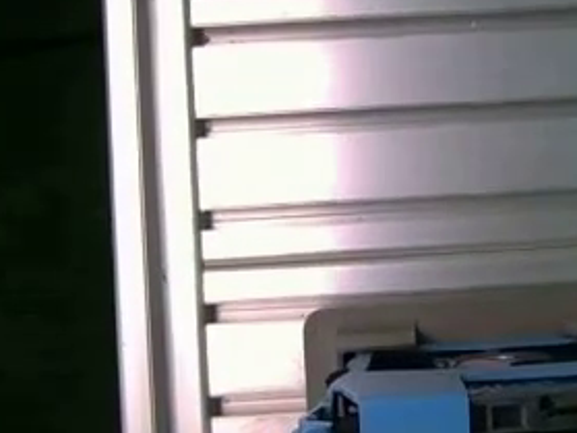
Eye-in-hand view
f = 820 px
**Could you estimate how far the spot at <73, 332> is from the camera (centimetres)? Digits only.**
120.7

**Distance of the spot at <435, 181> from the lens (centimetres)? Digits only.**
34.8

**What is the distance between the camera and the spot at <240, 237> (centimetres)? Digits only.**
36.0

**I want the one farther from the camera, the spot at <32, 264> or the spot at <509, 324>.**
spot at <32, 264>

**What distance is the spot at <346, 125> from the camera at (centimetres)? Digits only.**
35.7

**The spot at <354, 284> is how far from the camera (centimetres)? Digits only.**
35.1

